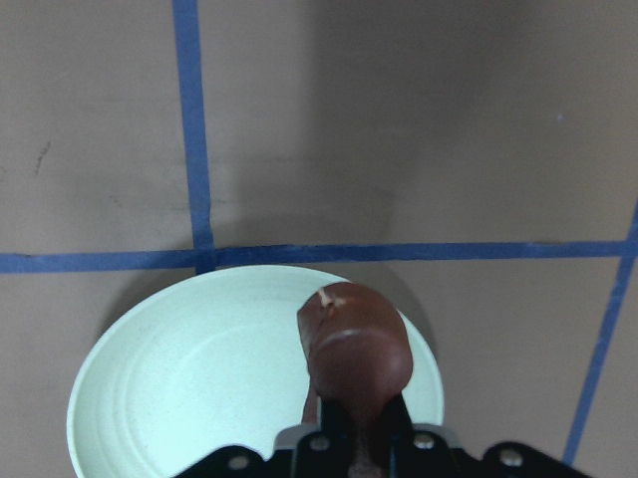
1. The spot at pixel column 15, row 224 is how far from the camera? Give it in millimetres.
222 mm
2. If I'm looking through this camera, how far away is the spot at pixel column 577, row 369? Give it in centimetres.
29.4 cm
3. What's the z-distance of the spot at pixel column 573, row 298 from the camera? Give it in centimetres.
27.4 cm
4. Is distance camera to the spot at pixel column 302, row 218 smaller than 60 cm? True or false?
true
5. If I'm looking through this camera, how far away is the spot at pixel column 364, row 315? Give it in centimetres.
13.7 cm
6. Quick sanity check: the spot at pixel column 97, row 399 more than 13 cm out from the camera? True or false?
true
